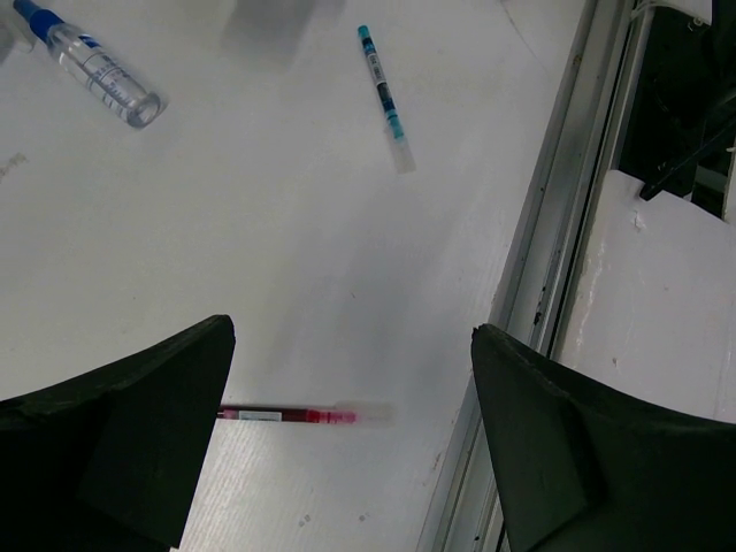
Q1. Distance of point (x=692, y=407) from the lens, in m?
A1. 0.374

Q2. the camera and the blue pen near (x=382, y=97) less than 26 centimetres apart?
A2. Nope

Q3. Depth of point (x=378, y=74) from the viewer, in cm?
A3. 39.0

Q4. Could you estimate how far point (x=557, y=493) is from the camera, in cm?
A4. 8.2

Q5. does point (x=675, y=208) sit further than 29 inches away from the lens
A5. Nope

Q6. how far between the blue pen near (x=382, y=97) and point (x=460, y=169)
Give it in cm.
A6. 9.2

